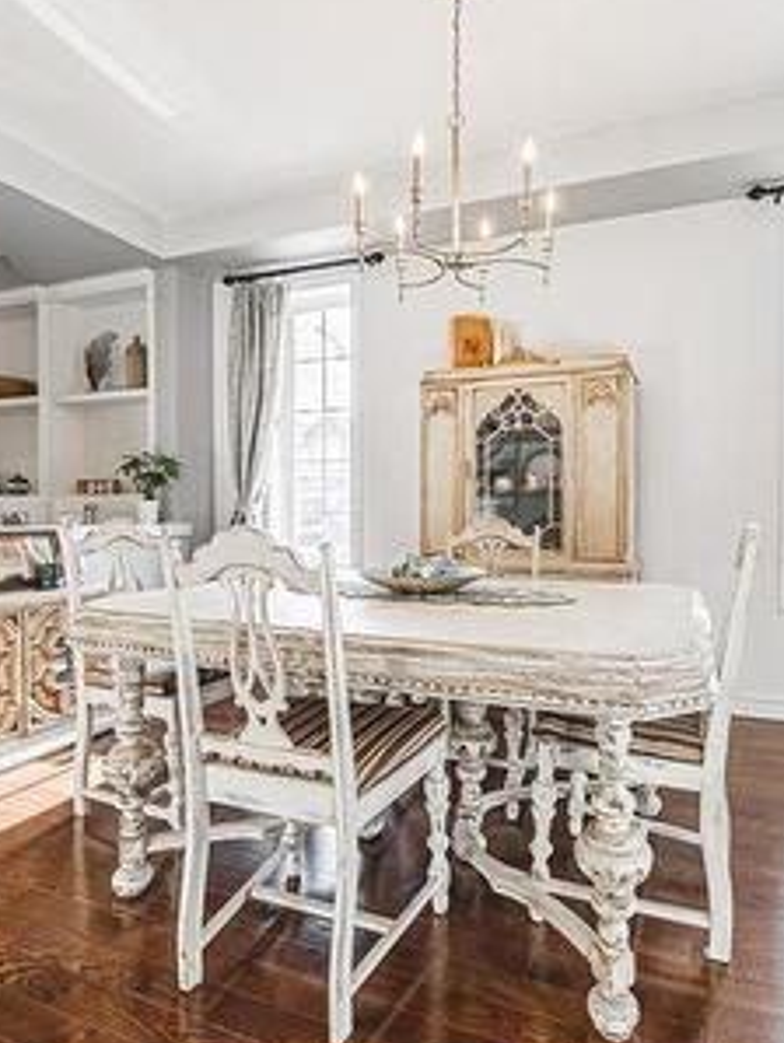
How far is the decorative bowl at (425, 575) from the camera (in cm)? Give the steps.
Opposite edges: (364, 577), (485, 577)
Physical size ≈ 35.7 cm
Apparent size = 485 - 364 = 121 px
Focal length ≈ 710 px
Depth = focal length * physical size / apparent size = 710 * 35.7 / 121 = 209.5 cm
